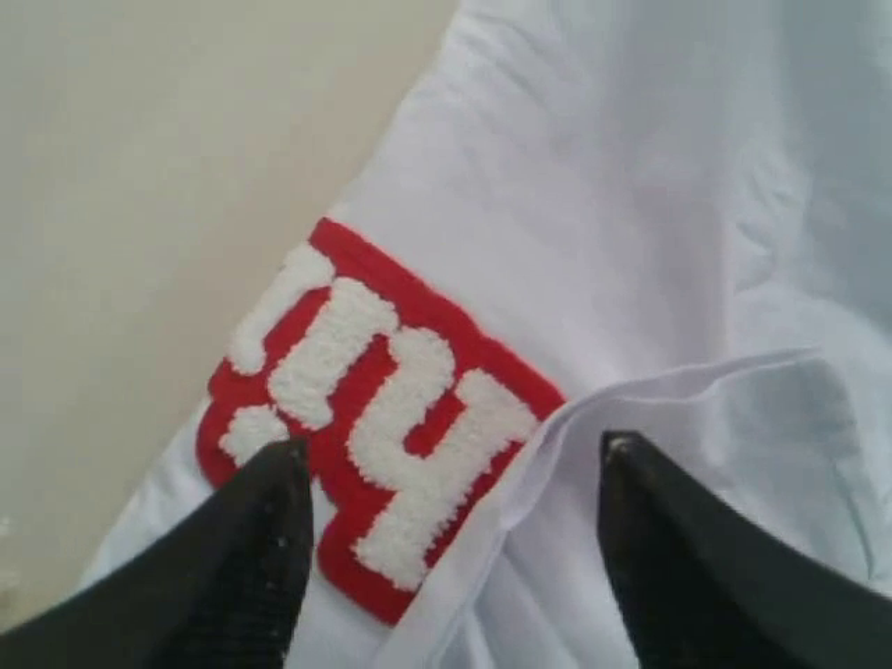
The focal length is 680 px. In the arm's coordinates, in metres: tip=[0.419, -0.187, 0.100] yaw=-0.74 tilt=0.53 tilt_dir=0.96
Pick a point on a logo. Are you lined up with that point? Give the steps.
Logo: at (351, 356)
Going straight down, the gripper lands at: (470, 458)
Offset right in the picture ~ -0.035 m
Offset up in the picture ~ 0.029 m
Picture right, in the arm's axes = (cos(yaw), sin(yaw)) = (cos(-0.74), sin(-0.74)) = (0.738, -0.674)
Picture up, in the arm's axes = (-sin(yaw), cos(yaw)) = (0.674, 0.738)
Move = offset right * picture right + offset up * picture up = -0.035 * (0.738, -0.674) + 0.029 * (0.674, 0.738) = (-0.006, 0.045) m
Target = tip + move = (0.419, -0.187) + (-0.006, 0.045) = (0.413, -0.142) m
Length of the move = sqrt((-0.006)**2 + 0.045**2) = 0.045 m
Lined up (within 0.02 m)? 0.045 >= 0.02, so no
